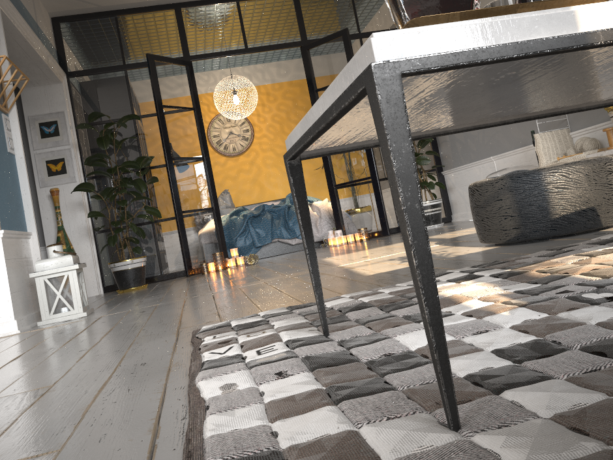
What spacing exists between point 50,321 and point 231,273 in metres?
1.84

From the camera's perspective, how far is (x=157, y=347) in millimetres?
1848

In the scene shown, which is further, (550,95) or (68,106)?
(68,106)

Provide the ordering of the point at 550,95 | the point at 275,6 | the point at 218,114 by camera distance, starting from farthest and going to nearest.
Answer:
the point at 218,114 > the point at 275,6 > the point at 550,95

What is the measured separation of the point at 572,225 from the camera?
104 inches

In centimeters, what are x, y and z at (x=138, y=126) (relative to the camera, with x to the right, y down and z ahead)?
(-182, -111, 616)

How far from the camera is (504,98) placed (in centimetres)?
112

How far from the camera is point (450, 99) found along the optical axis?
101 cm

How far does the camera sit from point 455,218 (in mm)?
6707

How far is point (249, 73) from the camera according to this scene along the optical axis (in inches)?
357

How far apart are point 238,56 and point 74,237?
13.1ft

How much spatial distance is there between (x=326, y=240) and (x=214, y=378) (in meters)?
5.56

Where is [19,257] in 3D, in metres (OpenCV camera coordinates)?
(-1.78, 0.17, 3.58)

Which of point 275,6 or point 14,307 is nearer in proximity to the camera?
point 14,307

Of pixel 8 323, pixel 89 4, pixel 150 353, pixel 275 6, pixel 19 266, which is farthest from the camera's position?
pixel 275 6

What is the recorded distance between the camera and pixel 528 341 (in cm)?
103

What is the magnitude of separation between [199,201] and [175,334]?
4141 mm

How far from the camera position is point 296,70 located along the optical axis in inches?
363

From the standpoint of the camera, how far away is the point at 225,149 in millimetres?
8931

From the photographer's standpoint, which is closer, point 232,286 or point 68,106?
point 232,286

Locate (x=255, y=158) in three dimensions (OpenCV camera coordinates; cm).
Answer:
(-81, -112, 906)

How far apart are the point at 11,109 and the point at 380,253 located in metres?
2.70

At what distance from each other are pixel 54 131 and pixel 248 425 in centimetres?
573
